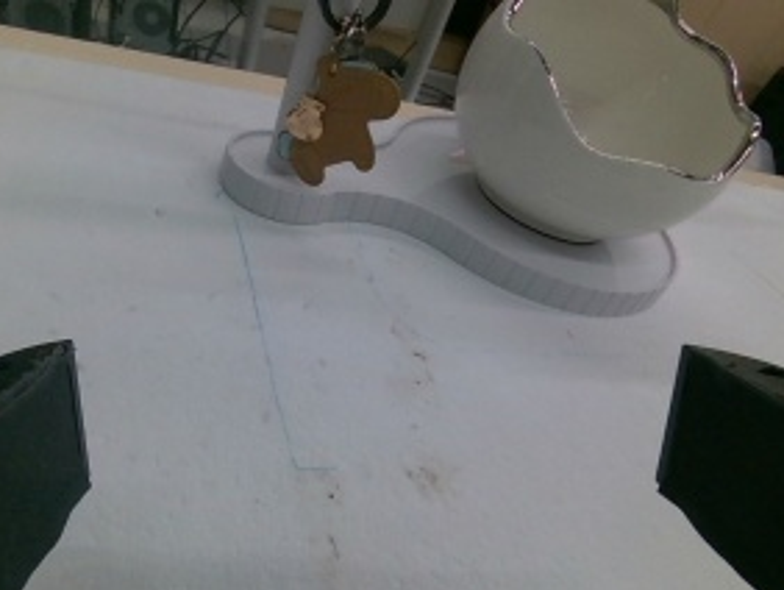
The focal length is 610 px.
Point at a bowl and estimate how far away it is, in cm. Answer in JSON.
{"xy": [613, 129], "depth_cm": 33.4}
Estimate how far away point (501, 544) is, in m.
0.18
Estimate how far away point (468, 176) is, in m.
0.33
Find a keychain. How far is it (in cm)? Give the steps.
Position in the image: (354, 98)
Endpoints: (309, 93), (398, 93)
Size in pixels = 398 - 309 = 89 px
Real size ≈ 3.5 cm
Depth = focal length × real size / size in pixels = 610 × 3.5 / 89 = 24.0 cm
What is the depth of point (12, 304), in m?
0.20
